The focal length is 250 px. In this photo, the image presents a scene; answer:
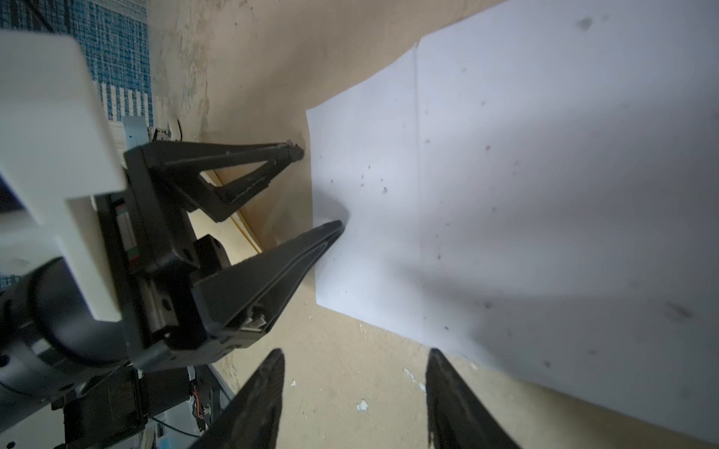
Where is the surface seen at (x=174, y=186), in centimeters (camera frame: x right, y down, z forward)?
(-10.8, -2.0, 15.0)

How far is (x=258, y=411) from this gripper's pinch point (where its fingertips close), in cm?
3.7

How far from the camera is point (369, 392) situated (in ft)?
0.511

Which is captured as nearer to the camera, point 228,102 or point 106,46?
point 228,102

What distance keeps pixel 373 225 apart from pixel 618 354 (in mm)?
104

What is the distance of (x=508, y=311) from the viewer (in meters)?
0.100

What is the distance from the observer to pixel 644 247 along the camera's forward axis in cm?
7.4

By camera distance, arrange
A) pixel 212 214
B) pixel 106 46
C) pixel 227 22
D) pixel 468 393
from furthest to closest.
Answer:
pixel 106 46 > pixel 227 22 > pixel 212 214 > pixel 468 393

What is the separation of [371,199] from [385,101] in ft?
0.160

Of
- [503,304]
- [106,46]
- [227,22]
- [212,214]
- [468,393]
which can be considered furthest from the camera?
[106,46]

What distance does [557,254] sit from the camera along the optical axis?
0.088 metres

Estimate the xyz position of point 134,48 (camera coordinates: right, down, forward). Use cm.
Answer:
(-49.9, -36.6, 56.8)

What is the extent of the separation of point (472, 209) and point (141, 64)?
0.793 meters

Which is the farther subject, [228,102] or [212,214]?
[228,102]

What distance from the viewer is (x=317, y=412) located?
0.639ft

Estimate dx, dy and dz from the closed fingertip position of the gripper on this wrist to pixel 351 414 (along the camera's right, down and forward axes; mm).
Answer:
(-3, 69, 73)

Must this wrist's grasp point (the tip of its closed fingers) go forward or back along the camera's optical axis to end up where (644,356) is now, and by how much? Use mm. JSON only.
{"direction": "back", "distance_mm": 19}

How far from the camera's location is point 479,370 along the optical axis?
10.9cm

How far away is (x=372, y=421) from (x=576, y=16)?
0.657 ft

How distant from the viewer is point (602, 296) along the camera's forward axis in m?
0.081

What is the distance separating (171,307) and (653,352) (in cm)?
18.0

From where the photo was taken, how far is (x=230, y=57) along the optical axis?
0.845 feet

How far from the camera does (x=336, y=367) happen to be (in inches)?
6.91

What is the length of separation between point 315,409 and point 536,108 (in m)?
0.225

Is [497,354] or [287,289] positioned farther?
[287,289]

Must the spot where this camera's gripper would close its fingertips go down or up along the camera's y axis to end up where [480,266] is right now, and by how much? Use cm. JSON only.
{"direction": "up", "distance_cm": 3.3}

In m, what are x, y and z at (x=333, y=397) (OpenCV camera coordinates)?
(-0.016, 0.117, 0.180)
